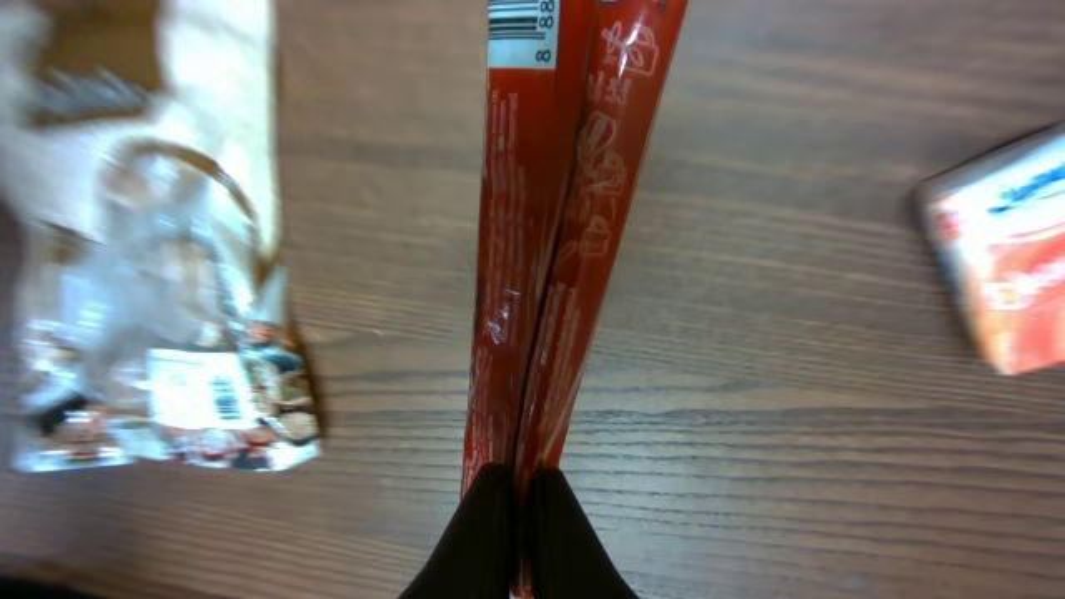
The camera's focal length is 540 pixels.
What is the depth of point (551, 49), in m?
0.075
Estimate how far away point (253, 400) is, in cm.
25.4
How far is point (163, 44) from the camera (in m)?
0.226
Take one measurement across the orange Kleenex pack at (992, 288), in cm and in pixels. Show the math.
True size: about 7.7 cm
Endpoints: (992, 152), (992, 365)
Size in pixels = 365 - 152 = 213 px
